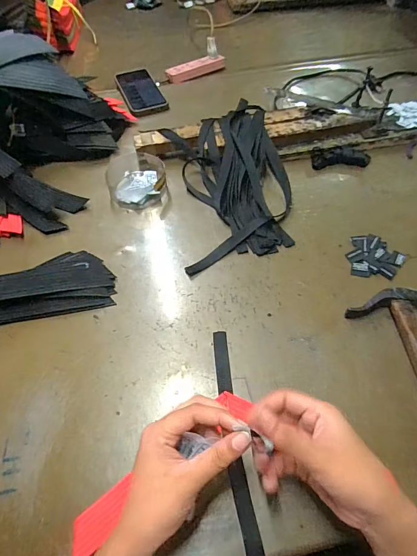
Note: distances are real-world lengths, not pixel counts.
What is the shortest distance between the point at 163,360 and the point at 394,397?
0.896ft

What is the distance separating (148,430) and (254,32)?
1.332 m

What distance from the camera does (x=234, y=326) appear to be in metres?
0.445

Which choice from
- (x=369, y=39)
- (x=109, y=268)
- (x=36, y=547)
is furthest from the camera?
(x=369, y=39)

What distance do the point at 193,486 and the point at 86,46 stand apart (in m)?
1.122

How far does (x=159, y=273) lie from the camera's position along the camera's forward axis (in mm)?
492

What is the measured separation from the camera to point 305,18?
1.167 m

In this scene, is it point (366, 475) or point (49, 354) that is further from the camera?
point (49, 354)

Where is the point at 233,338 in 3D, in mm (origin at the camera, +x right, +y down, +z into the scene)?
(31, 77, 435)

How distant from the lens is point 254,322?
0.447 meters

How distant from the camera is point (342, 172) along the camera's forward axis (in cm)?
60.6

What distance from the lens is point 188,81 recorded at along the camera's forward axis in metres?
0.820

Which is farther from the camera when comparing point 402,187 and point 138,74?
point 138,74

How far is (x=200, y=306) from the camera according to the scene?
0.461 m

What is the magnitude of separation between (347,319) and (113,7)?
4.154 ft

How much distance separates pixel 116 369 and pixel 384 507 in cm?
29.8

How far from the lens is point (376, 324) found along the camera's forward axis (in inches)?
17.46

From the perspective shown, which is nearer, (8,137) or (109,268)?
(109,268)

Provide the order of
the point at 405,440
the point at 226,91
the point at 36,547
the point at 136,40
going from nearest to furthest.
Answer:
the point at 36,547, the point at 405,440, the point at 226,91, the point at 136,40

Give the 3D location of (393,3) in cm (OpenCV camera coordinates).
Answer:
(59.3, -88.3, 110.2)

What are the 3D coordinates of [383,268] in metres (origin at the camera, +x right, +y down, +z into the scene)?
(0.245, -0.014, 0.481)

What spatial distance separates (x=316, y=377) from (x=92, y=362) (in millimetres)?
272

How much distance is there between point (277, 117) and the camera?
0.634 metres
